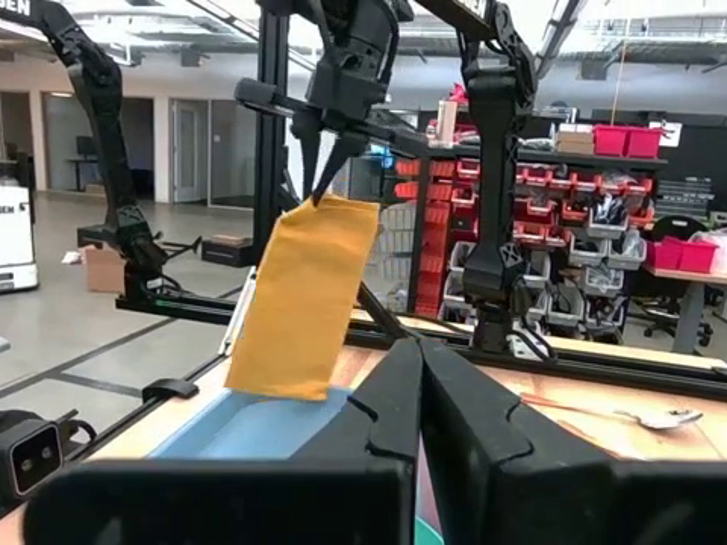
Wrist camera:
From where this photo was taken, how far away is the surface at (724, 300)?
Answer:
3.65 m.
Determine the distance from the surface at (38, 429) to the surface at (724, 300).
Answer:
4.42 m.
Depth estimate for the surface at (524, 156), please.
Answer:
2.16 m.
